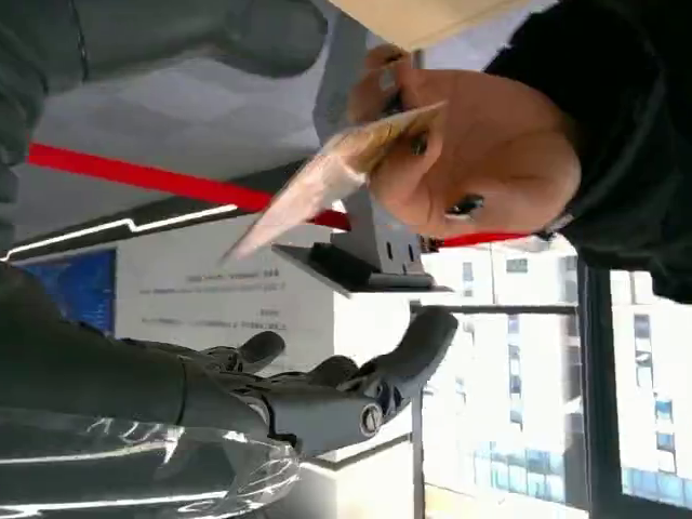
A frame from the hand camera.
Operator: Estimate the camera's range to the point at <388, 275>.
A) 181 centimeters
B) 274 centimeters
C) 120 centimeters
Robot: C) 120 centimeters
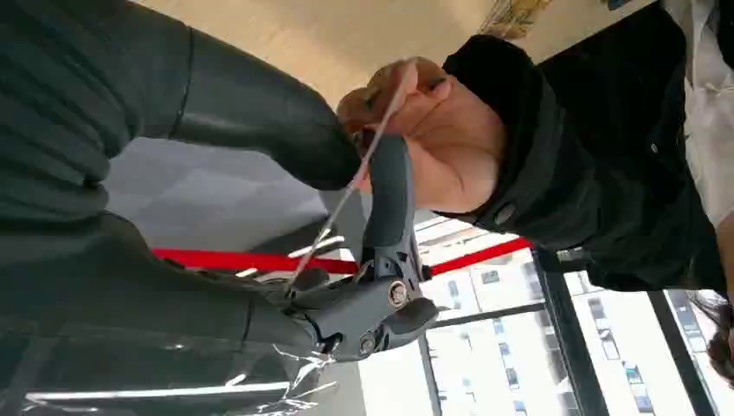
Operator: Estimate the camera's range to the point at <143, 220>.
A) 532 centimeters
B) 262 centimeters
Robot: B) 262 centimeters
